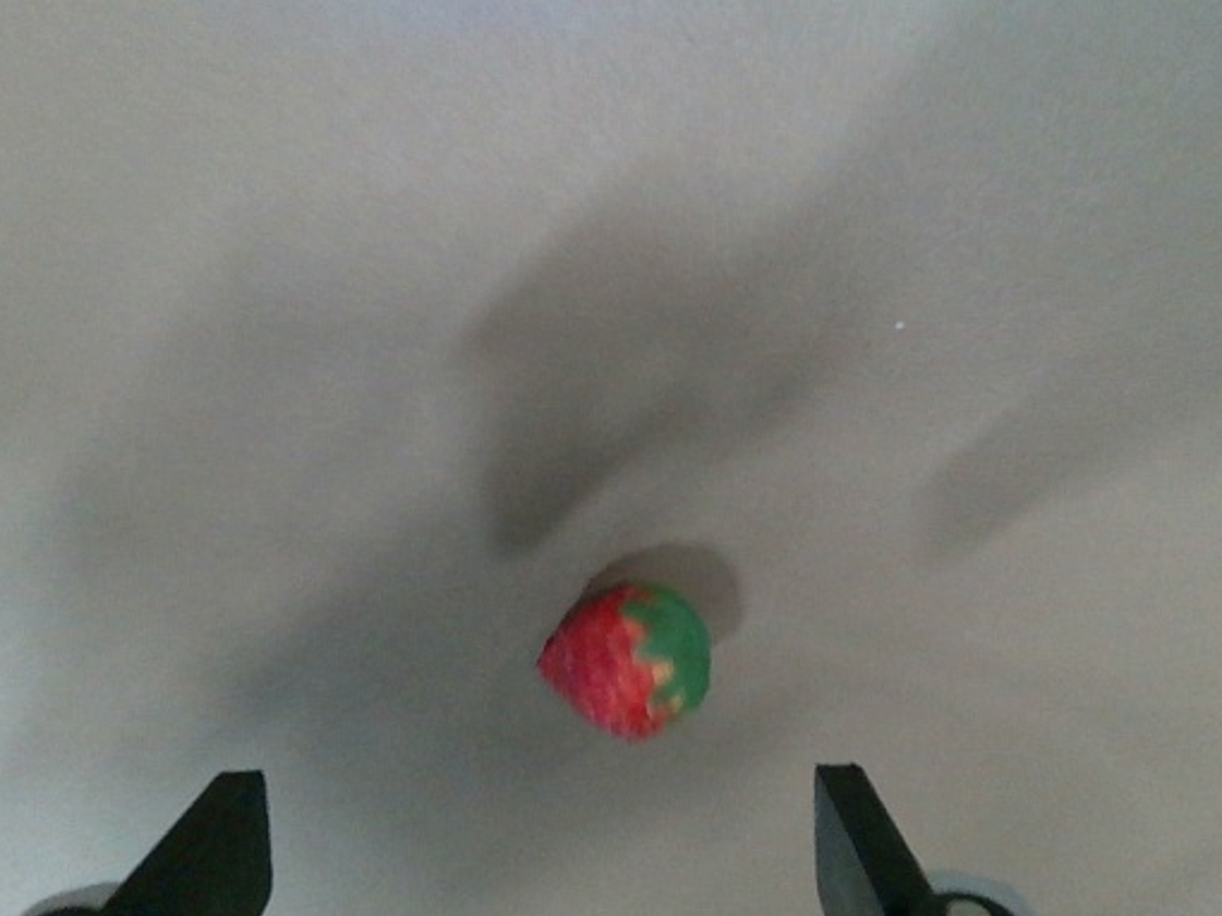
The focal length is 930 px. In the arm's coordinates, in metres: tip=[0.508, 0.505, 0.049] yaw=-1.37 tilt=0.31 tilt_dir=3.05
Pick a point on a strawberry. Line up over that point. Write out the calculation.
Strawberry: pixel (628, 658)
Going straight down, the gripper lands at: (568, 649)
Offset right in the picture ≈ 0.014 m
Offset up in the picture ≈ 0.001 m
Picture right, in the arm's axes = (cos(yaw), sin(yaw)) = (cos(-1.37), sin(-1.37)) = (0.199, -0.980)
Picture up, in the arm's axes = (-sin(yaw), cos(yaw)) = (0.980, 0.199)
Move = offset right × picture right + offset up × picture up = 0.014 × (0.199, -0.980) + 0.001 × (0.980, 0.199) = (0.004, -0.014) m
Goal = tip + move = (0.508, 0.505) + (0.004, -0.014) = (0.512, 0.491) m
Length of the move = √(0.004² + (-0.014)²) = 0.015 m
Already lined up (within 0.02 m)? 0.015 < 0.02, so yes
